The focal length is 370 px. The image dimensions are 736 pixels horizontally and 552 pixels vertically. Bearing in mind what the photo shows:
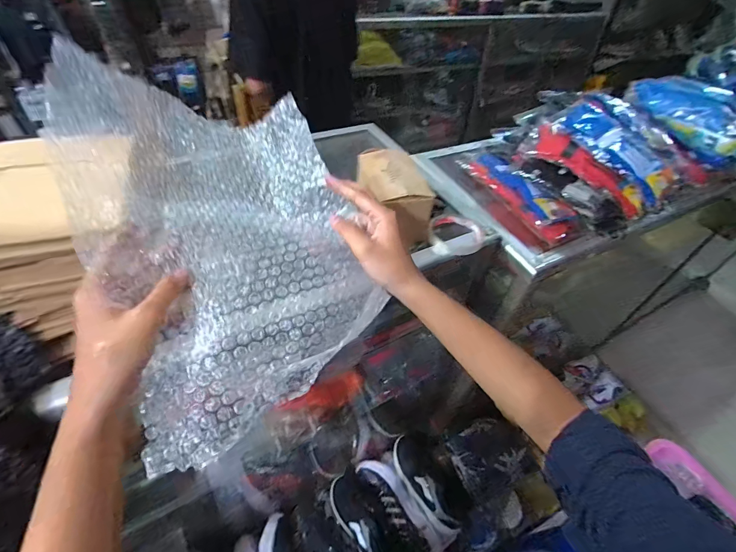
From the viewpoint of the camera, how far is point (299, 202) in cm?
41.0

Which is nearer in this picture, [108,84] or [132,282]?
[132,282]

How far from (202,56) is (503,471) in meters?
1.973

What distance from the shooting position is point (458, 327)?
378mm

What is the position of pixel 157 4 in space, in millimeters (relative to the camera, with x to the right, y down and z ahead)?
(-831, -1083, 1467)

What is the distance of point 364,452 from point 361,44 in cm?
205.5

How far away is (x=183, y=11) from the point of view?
151.3 cm

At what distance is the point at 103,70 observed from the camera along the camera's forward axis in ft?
4.929

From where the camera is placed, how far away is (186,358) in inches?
12.28

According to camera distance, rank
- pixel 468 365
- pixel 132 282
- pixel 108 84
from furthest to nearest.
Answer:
pixel 108 84 > pixel 468 365 > pixel 132 282

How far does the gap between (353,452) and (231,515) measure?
0.327 meters

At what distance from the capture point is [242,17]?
1.027 metres

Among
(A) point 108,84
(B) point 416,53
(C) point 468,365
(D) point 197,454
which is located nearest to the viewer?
(D) point 197,454

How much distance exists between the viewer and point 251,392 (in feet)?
1.008

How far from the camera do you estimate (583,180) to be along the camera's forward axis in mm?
624

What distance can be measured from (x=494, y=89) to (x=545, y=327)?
1.672 meters

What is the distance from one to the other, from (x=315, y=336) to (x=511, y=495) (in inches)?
37.20

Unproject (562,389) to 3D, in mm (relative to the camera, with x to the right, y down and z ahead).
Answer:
(199, 114, 370)

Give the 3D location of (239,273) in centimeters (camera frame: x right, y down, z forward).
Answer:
(-11.5, -0.3, 34.1)

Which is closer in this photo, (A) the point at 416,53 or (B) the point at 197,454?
(B) the point at 197,454

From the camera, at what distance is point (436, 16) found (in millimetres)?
1843

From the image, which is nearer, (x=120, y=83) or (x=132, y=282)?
(x=132, y=282)

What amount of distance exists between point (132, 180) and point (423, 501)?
3.252 feet
